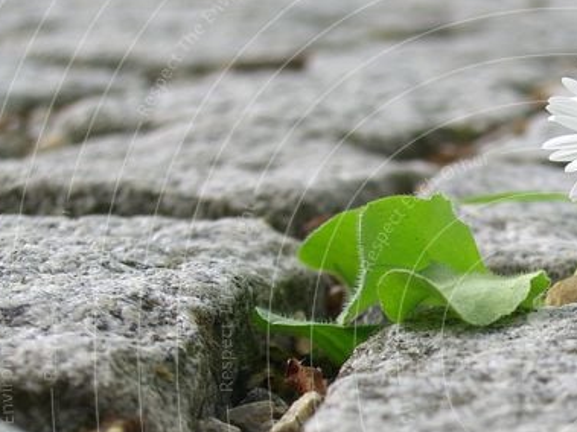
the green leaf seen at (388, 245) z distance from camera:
19.1 cm
